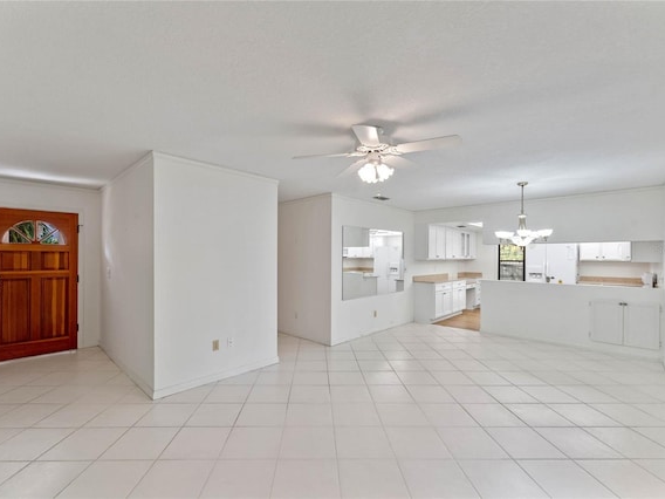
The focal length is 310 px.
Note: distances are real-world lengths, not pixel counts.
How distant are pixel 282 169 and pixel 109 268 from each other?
2.96 meters

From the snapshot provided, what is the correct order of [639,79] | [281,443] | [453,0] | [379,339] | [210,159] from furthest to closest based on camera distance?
[379,339] > [210,159] > [281,443] > [639,79] > [453,0]

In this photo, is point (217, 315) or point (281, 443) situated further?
point (217, 315)

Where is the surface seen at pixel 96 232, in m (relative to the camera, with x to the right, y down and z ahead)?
(-3.76, -0.27, 4.83)

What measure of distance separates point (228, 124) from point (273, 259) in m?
2.12

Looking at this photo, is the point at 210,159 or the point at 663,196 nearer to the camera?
the point at 210,159

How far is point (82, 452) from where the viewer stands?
2.23m

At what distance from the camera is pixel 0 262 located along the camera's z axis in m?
4.04

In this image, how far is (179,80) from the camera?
1.78 meters

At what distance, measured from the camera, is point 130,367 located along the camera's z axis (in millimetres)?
3575

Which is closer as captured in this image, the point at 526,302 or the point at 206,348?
the point at 206,348

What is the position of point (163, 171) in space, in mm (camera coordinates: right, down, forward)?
(-1735, -794, 3126)

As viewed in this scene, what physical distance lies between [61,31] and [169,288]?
7.68ft

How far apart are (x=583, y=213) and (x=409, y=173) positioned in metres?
3.41

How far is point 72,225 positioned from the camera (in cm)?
462

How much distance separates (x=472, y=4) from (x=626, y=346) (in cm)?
565

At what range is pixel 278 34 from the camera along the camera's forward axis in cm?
142

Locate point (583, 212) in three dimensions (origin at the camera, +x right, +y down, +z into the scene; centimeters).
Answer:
(404, -59, 519)

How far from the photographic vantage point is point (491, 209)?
6032 mm

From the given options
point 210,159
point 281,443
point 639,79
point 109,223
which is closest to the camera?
point 639,79

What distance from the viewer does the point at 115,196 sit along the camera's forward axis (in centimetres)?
414

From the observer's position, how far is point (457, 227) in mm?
7840

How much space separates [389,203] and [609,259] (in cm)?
423
